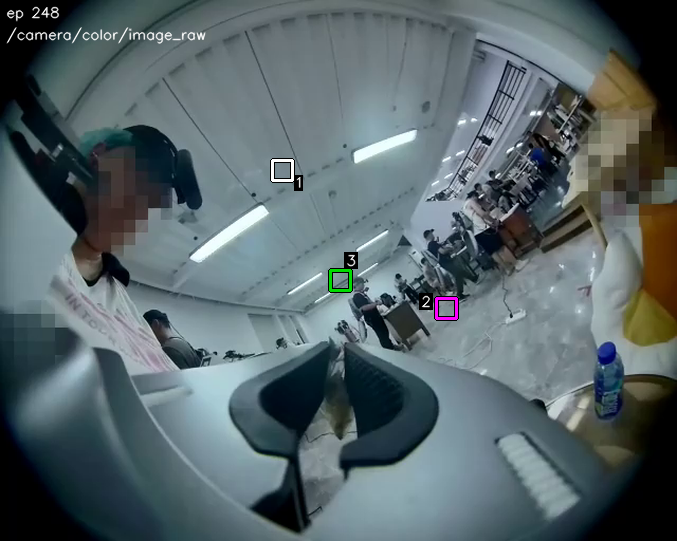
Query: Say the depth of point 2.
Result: Approx. 3.07 metres.
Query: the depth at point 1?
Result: Approx. 1.81 metres.
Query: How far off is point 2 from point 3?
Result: Approx. 3.17 metres.
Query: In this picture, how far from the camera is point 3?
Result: Approx. 5.16 metres.
